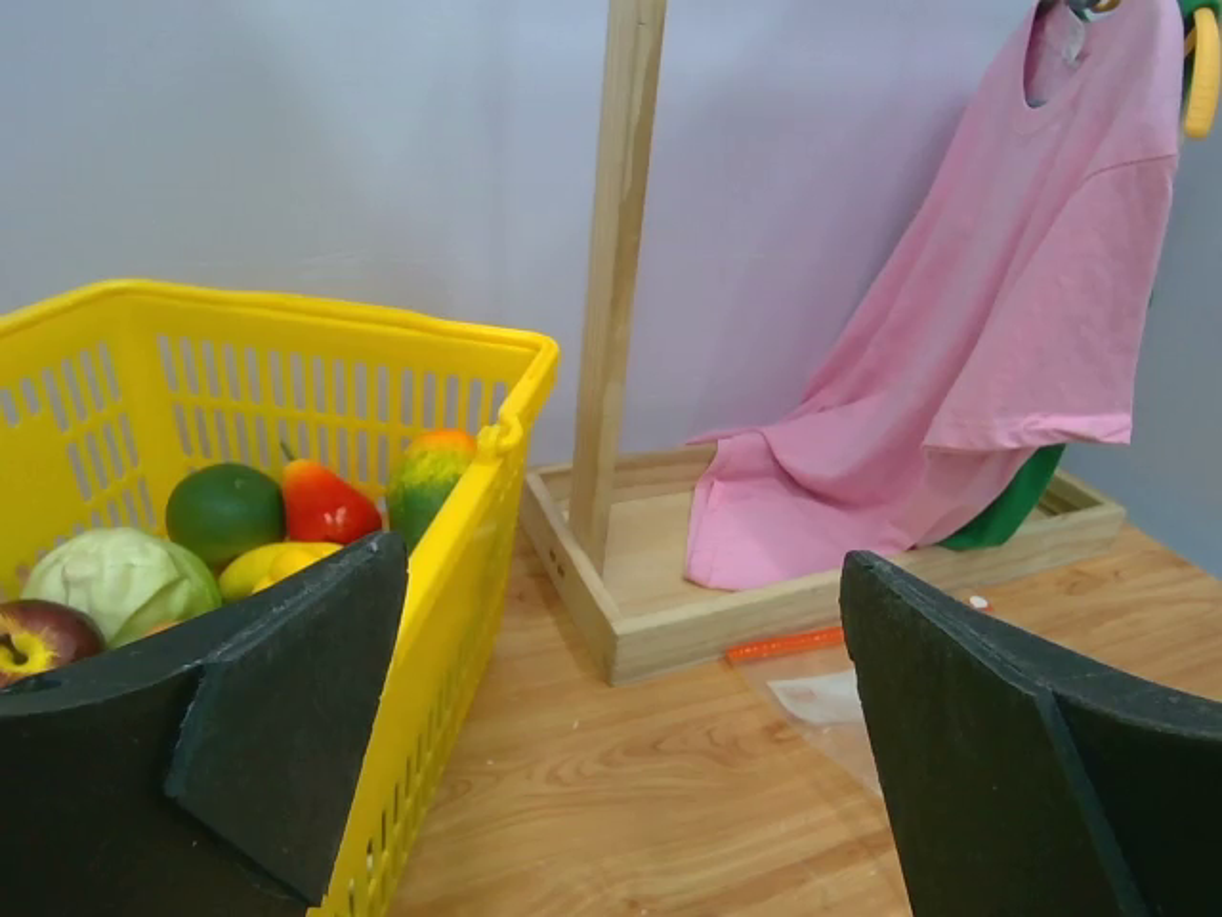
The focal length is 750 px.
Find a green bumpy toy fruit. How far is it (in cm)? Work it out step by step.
Pixel: (226, 507)
Opposite edges: (205, 469), (243, 553)
Apparent span = √((243 - 205)² + (553 - 469)²) = 92 px
Real span ≈ 6.4 cm
Depth = focal length × real span / apparent span = 750 × 6.4 / 92 = 52.2 cm
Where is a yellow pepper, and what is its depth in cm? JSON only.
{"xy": [260, 568], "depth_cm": 46.5}
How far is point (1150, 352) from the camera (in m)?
0.837
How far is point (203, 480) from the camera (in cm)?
49.5
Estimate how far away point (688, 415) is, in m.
0.822
